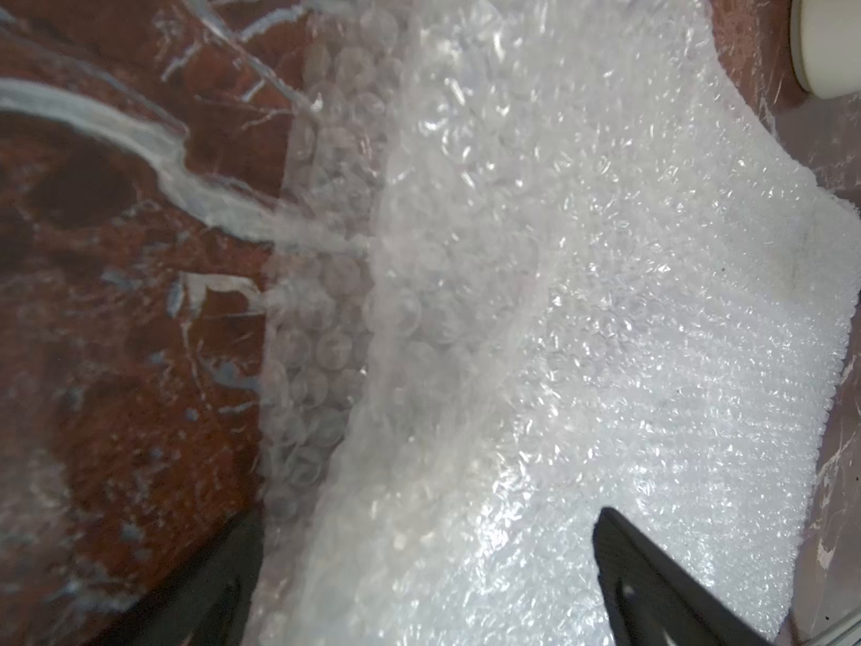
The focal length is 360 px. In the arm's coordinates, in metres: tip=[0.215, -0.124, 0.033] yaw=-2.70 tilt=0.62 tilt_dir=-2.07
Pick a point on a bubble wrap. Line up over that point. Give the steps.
Bubble wrap: at (582, 336)
Spot straight below the gripper: (390, 483)
Gap right in the image ≈ 0.087 m
Gap up in the image ≈ 0.036 m
Image right, in the arm's axes = (cos(yaw), sin(yaw)) = (cos(-2.70), sin(-2.70)) = (-0.904, -0.427)
Image up, in the arm's axes = (-sin(yaw), cos(yaw)) = (0.427, -0.904)
Move = gap right × image right + gap up × image up = 0.087 × (-0.904, -0.427) + 0.036 × (0.427, -0.904) = (-0.063, -0.070) m
Goal = tip + move = (0.215, -0.124) + (-0.063, -0.070) = (0.152, -0.194) m
Distance to move = √((-0.063)² + (-0.070)²) = 0.094 m
Lined up before the move (within 0.02 m)? 0.094 ≥ 0.02, so no
